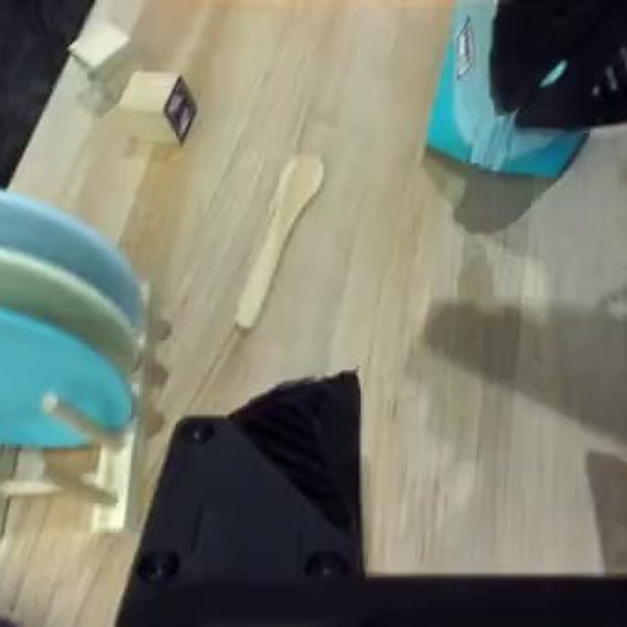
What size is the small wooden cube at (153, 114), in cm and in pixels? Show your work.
Actual size ≈ 4.4 cm
Edges: (140, 137), (177, 76)
Size in pixels = √((177 − 140)² + (137 − 76)²) = 71 px
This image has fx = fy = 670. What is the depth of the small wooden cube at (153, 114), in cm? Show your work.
Distance = focal length × actual size / size in pixels = 670 × 4.4 / 71 = 41.5 cm
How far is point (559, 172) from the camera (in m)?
0.36
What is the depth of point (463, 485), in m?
0.30
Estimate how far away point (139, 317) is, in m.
0.34
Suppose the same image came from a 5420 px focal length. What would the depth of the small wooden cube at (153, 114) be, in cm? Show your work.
Distance = focal length × actual size / size in pixels = 5420 × 4.4 / 71 = 335.9 cm
